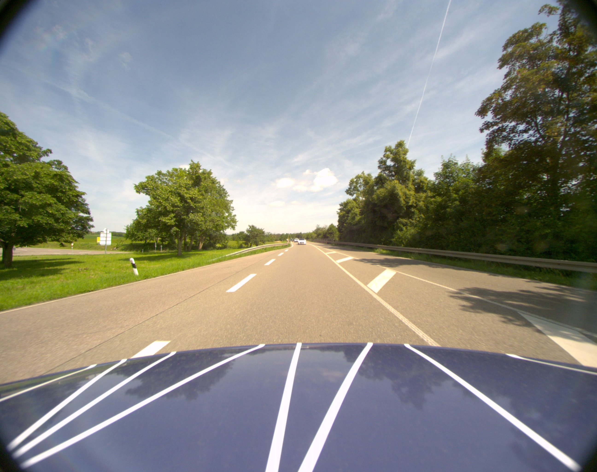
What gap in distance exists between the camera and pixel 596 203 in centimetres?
779

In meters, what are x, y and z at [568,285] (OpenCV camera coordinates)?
(8.70, 1.51, 6.79)

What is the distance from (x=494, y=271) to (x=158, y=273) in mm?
15567

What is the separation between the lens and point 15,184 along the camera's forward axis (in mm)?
10795

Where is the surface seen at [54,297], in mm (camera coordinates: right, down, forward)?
(-7628, 1824, 6509)

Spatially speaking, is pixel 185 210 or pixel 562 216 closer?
pixel 562 216

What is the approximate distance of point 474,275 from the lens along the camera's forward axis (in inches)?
364

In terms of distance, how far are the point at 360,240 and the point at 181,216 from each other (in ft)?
82.9

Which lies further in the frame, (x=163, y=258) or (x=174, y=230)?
(x=163, y=258)

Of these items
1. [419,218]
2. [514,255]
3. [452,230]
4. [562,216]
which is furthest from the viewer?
[419,218]

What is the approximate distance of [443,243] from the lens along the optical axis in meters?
16.2

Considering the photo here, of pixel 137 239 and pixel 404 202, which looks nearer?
pixel 404 202

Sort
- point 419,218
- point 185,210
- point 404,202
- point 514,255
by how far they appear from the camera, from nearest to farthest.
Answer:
1. point 514,255
2. point 404,202
3. point 419,218
4. point 185,210

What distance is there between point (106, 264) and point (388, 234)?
30071 millimetres

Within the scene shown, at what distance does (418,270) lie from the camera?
33.9 feet

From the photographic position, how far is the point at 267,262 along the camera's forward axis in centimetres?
1435

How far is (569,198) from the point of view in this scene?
28.9 feet

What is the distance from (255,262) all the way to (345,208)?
1119 inches

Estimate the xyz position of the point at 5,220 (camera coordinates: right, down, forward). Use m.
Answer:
(-14.82, -0.91, 10.57)

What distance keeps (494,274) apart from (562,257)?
2498mm

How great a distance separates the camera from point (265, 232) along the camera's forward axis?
2766 inches

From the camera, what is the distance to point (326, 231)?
73.8m

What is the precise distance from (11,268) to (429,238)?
121ft
